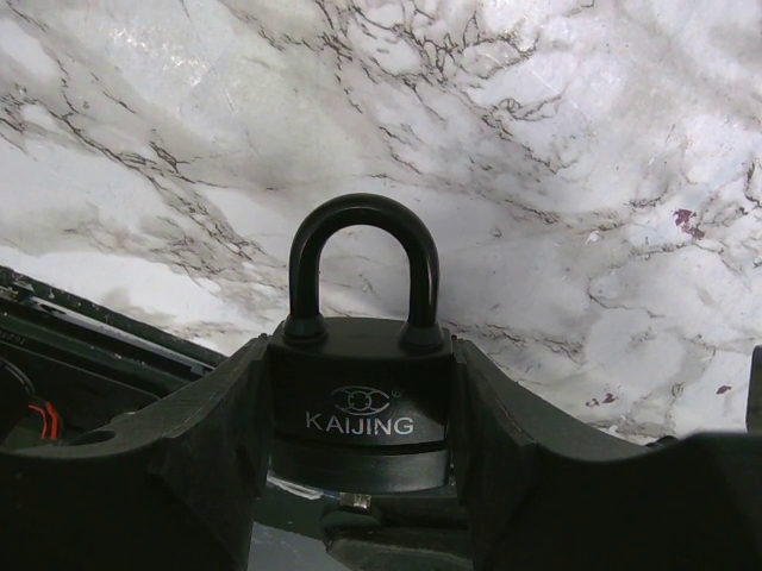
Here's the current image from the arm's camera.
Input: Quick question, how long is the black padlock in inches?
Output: 3.2 inches
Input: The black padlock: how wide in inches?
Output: 2.0 inches
